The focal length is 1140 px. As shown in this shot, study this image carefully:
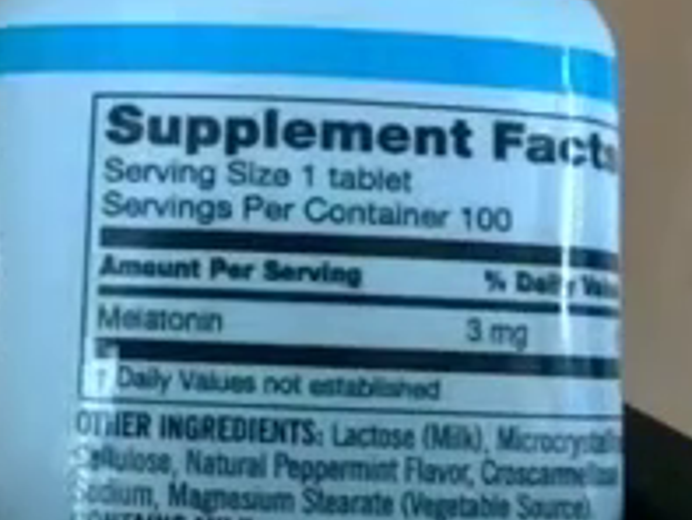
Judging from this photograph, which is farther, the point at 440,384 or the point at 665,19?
the point at 665,19

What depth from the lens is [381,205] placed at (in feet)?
0.231

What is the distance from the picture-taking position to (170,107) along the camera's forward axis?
0.230 feet

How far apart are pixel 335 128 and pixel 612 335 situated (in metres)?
0.023

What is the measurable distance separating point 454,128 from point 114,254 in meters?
0.022

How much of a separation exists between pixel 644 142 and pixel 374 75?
2.99 inches

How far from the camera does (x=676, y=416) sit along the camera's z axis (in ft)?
0.448

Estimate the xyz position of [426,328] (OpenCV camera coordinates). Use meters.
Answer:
(0.005, 0.004, 0.070)

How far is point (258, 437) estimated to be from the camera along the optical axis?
68 mm

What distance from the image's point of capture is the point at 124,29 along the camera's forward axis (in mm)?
71

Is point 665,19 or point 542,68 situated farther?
point 665,19

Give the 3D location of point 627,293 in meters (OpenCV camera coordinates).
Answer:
(0.032, 0.004, 0.138)

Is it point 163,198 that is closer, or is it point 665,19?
point 163,198

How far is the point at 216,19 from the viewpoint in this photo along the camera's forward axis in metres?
0.071

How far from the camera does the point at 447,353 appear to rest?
0.232 feet

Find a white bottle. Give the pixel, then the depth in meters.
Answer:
(289, 275), 0.069 meters

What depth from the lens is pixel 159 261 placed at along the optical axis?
69 mm

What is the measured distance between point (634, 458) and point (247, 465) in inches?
1.27
